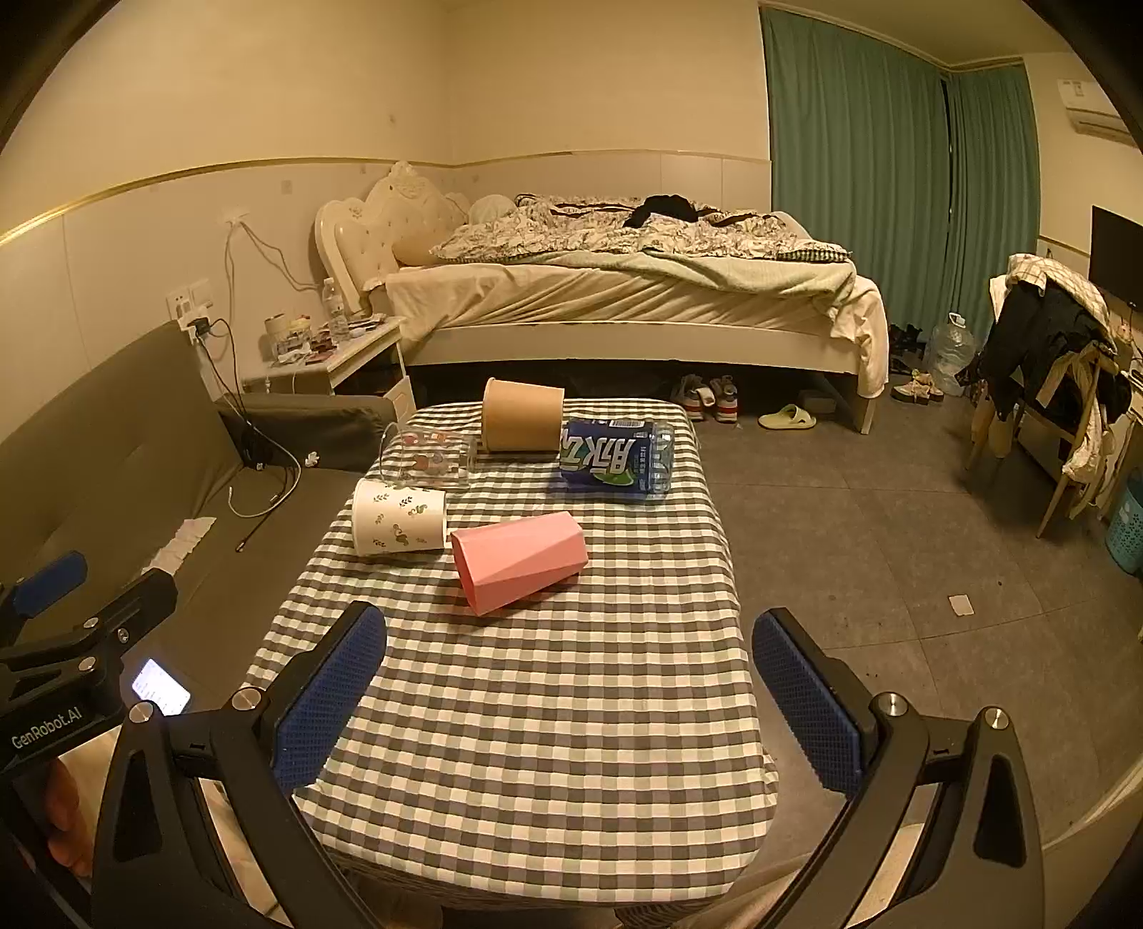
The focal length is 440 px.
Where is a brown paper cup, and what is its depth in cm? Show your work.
Pixel: (521, 417)
Edge pixels: (520, 450), (524, 383)
Size in the image = √((524 − 520)² + (450 − 383)²) = 67 px
True size ≈ 7.7 cm
Depth = focal length × true size / size in the image = 440 × 7.7 / 67 = 50.6 cm
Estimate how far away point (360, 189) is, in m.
1.508
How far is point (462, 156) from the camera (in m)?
2.322
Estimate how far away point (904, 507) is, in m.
1.135
